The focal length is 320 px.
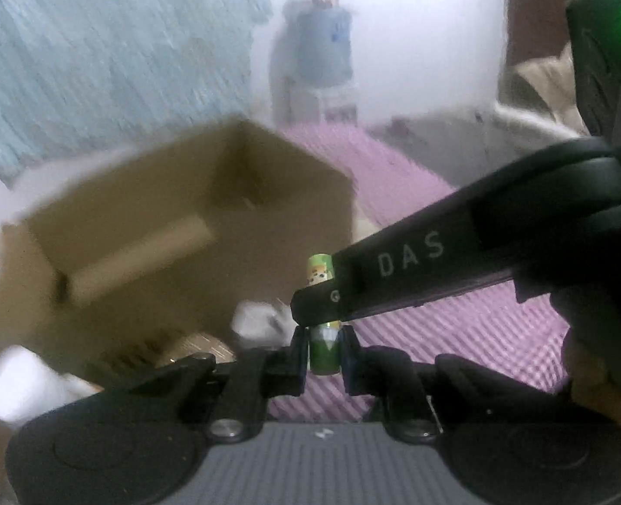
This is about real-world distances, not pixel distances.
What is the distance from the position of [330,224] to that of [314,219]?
17 millimetres

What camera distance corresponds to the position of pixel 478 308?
10.39 inches

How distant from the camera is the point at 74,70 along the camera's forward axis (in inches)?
35.44

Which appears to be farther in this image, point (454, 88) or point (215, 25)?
point (454, 88)

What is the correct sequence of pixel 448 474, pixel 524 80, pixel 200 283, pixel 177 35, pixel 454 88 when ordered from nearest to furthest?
pixel 448 474 → pixel 200 283 → pixel 524 80 → pixel 177 35 → pixel 454 88

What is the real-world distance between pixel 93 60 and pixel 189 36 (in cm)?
42.4

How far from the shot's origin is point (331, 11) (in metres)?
1.087

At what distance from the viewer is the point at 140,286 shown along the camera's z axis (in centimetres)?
19.7

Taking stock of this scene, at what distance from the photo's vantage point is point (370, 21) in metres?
1.398

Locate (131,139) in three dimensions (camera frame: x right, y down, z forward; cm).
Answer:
(-79.4, -50.1, 121.6)

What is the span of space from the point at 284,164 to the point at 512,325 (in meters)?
0.270

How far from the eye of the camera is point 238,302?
0.253 meters

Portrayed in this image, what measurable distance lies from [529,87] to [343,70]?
91.4 cm

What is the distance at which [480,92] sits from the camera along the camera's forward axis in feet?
6.804

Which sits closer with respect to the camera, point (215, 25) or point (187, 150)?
point (187, 150)

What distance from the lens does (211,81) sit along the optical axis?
1251 mm

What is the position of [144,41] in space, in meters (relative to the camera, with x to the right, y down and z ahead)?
(-0.690, -0.868, 0.999)

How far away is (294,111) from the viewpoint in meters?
1.525

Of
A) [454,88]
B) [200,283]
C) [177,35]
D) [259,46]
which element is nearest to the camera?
[200,283]

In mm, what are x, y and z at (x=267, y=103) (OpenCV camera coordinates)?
(-214, -724, 1448)

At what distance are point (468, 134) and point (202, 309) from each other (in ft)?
6.694

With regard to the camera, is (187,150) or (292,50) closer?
(187,150)

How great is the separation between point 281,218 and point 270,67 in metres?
1.411
